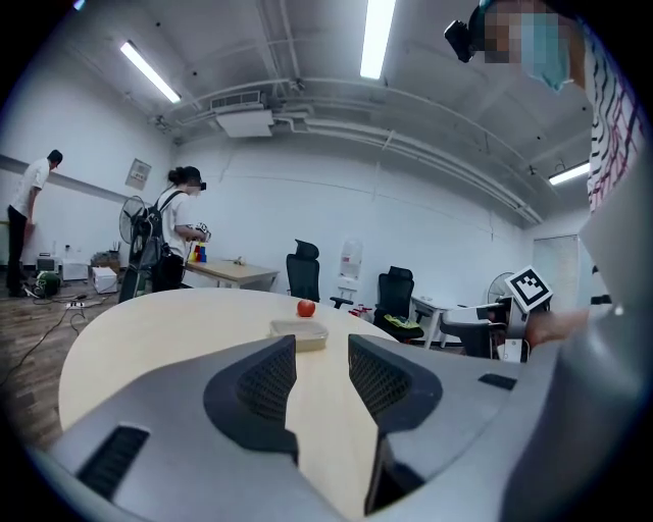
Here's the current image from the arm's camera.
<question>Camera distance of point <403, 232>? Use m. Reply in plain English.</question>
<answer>Roughly 2.20 m.</answer>
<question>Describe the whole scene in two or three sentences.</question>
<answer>A gripper with two dark, textured fingers reaches over a pale round table that has a round red object and a shallow, light-coloured container on it. Behind the table is a white-walled room with black office chairs, a fan, other tables and exposed pipes along the ceiling. Two people stand on the left, and another wearing a face mask and a striped top is close by on the right.</answer>
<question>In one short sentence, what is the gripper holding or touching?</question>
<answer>The gripper's open jaws aren't holding anything.</answer>
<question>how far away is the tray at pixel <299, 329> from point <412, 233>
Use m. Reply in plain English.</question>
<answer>They're about 2.34 m apart.</answer>
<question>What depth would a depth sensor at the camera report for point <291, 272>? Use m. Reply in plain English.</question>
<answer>About 1.29 m from the camera.</answer>
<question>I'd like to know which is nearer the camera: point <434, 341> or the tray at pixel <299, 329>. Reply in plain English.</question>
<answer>Closer: the tray at pixel <299, 329></answer>
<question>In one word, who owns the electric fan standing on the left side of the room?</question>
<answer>Unknown</answer>
